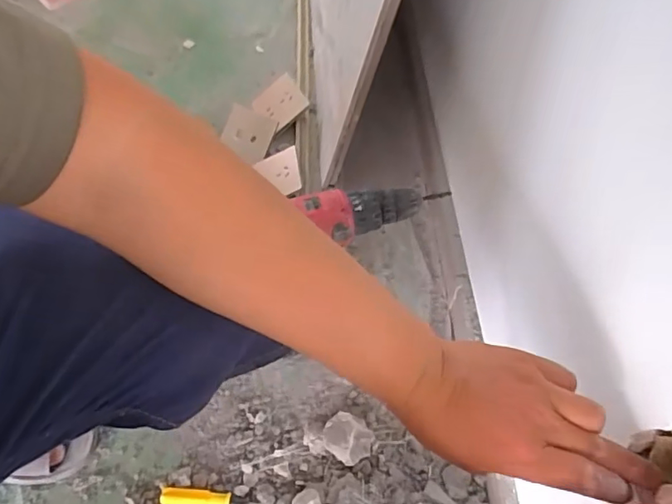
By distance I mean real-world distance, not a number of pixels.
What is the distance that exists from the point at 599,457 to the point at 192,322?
26.6 centimetres

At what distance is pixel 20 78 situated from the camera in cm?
20.7

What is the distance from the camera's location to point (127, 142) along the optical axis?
231mm

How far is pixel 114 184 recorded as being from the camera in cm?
23.8

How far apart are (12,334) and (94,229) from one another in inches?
4.70

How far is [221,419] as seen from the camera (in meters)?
0.66

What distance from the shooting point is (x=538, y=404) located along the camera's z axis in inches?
12.74

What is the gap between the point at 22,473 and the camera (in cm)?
61.3

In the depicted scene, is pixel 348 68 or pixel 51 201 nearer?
pixel 51 201

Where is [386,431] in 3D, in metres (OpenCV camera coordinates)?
(0.062, 0.222, 0.658)

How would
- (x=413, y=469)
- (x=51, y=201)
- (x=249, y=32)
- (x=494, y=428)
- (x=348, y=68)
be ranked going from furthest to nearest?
1. (x=249, y=32)
2. (x=348, y=68)
3. (x=413, y=469)
4. (x=494, y=428)
5. (x=51, y=201)

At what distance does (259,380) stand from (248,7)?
791 mm

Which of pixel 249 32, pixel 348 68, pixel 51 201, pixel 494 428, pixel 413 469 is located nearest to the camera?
pixel 51 201

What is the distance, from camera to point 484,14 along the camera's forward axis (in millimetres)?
735

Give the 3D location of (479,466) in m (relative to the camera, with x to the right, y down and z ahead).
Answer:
(0.087, 0.131, 0.325)

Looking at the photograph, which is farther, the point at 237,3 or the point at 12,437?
the point at 237,3

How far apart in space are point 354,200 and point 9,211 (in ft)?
1.05

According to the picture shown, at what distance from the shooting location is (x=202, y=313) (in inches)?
13.27

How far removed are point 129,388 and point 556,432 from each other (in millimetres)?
270

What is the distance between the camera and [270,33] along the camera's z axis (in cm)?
103.0

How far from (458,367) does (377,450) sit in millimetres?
334

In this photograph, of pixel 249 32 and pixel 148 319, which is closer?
pixel 148 319

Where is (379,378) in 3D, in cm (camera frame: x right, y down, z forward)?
(2.7, 7.8, 32.9)
